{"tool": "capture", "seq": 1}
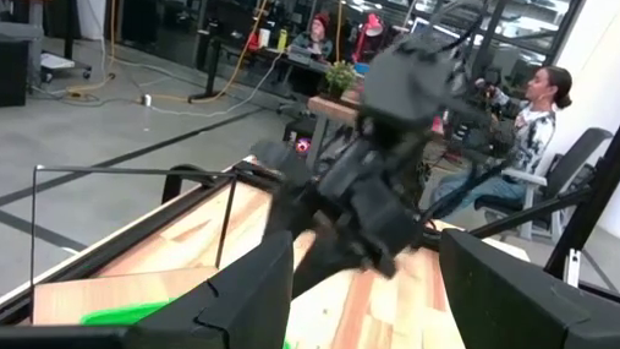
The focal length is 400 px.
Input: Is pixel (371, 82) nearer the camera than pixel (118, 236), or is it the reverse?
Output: pixel (371, 82)
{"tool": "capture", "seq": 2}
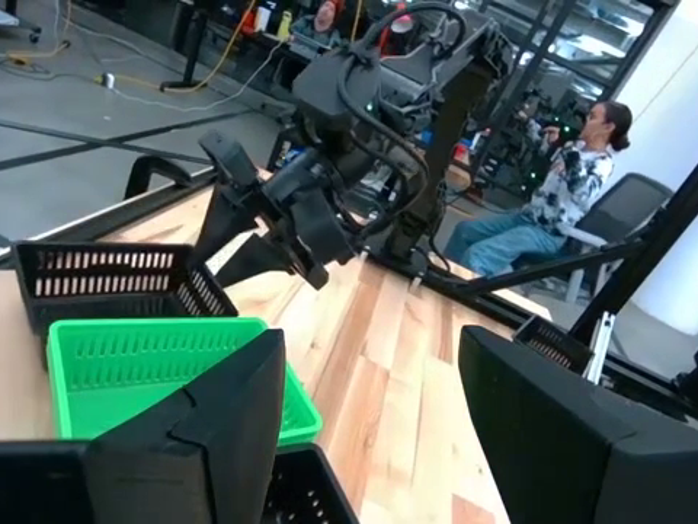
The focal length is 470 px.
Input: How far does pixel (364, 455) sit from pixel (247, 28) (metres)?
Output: 3.6 metres
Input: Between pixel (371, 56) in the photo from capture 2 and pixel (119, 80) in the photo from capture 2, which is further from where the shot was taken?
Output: pixel (119, 80) in the photo from capture 2
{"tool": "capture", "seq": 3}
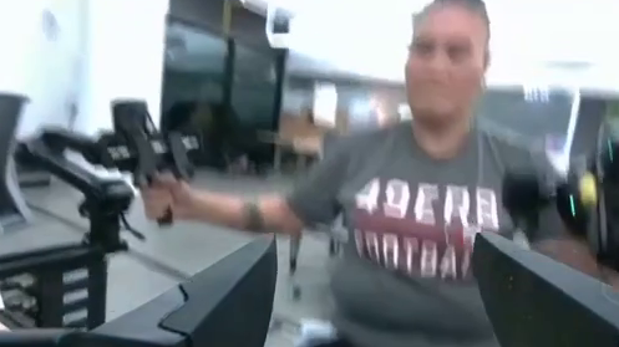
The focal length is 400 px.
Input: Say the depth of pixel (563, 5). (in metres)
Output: 3.4 metres
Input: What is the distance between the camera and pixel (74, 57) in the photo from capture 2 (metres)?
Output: 3.7 metres
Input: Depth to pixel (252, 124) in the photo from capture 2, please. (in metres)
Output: 3.8 metres
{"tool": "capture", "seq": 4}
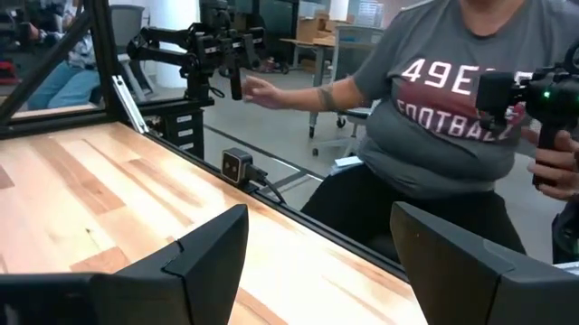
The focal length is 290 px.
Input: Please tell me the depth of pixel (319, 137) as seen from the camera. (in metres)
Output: 3.4 metres
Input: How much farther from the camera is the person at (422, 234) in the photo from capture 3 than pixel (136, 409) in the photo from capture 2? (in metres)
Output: 0.3 metres
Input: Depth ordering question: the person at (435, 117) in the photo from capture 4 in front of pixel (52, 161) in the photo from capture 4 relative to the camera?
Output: no
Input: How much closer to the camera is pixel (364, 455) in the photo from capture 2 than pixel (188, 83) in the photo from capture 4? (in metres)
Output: 0.4 metres
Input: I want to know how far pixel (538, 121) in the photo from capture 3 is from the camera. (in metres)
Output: 3.6 metres
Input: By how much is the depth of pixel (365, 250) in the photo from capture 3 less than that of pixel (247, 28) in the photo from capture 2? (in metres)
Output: 2.7 metres
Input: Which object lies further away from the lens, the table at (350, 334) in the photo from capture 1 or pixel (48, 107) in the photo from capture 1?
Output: pixel (48, 107) in the photo from capture 1
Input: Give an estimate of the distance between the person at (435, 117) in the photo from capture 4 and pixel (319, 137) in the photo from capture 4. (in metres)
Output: 2.8 metres
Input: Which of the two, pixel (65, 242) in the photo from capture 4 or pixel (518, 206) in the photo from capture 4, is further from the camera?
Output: pixel (518, 206) in the photo from capture 4
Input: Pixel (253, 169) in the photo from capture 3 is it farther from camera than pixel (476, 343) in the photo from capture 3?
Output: yes
